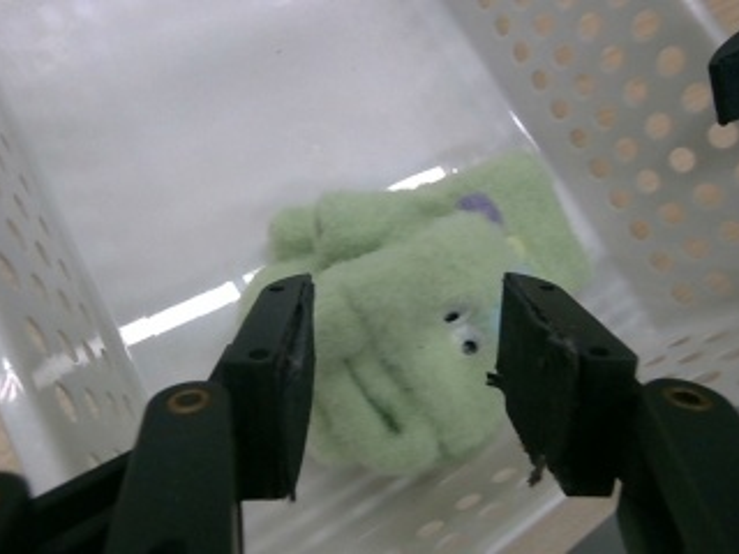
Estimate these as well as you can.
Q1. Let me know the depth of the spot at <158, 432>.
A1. 6.1 cm from the camera.

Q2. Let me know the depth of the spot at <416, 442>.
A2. 13.8 cm from the camera.

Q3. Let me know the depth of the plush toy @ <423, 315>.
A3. 13.2 cm from the camera.

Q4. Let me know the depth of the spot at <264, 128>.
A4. 19.9 cm from the camera.

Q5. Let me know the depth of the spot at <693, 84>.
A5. 16.5 cm from the camera.

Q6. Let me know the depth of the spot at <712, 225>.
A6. 18.0 cm from the camera.

